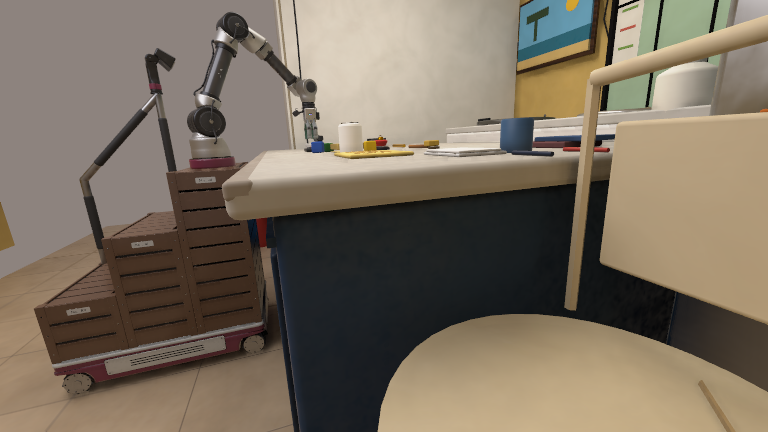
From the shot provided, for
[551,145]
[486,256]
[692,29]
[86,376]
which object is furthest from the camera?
[692,29]

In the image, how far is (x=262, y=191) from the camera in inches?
20.95

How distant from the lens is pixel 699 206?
514 millimetres

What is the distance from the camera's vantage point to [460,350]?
609 mm

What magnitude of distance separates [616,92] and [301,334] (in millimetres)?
3218

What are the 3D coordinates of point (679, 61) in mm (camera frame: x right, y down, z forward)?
(494, -258, 529)

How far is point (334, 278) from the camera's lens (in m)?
0.66

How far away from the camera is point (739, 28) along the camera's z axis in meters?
0.46

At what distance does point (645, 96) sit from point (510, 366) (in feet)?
9.55

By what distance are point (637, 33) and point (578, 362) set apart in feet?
9.96

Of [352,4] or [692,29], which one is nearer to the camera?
[692,29]

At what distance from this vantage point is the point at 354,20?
3.13m

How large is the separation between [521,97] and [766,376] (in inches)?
148.69

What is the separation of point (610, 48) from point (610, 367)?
3.10 meters

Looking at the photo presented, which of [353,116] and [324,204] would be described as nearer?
[324,204]

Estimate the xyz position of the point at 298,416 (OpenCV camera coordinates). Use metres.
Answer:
(-0.194, 0.455, 0.718)

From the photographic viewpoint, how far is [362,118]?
3.36 meters

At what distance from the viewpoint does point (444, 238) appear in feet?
2.39

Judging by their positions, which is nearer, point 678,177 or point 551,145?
point 678,177

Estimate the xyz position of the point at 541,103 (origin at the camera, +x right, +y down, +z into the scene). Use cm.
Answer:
(178.2, -127.3, 357.9)

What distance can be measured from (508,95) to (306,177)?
3.97 metres

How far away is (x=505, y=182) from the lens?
0.69 meters

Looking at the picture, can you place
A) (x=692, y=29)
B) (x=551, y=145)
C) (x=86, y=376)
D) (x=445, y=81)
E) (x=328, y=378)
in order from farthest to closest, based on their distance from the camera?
(x=445, y=81)
(x=692, y=29)
(x=86, y=376)
(x=551, y=145)
(x=328, y=378)
